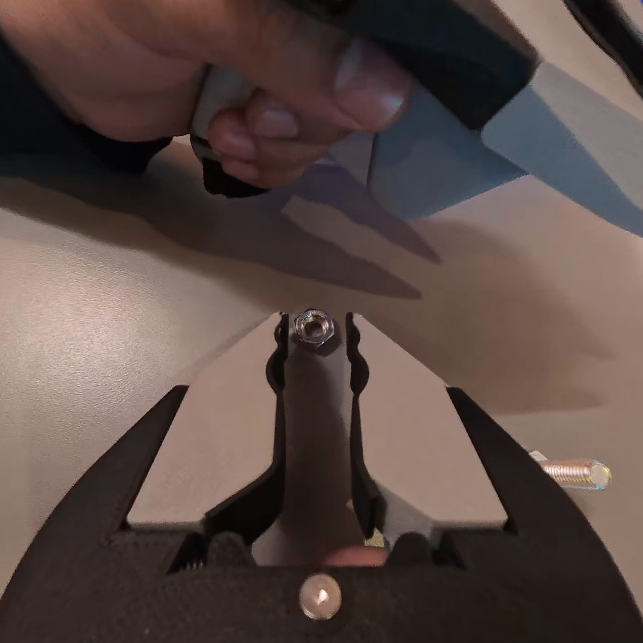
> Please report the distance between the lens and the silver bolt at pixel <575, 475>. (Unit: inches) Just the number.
4.9
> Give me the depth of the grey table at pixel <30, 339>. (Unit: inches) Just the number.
5.9
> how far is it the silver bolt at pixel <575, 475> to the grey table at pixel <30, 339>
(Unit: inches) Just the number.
8.6
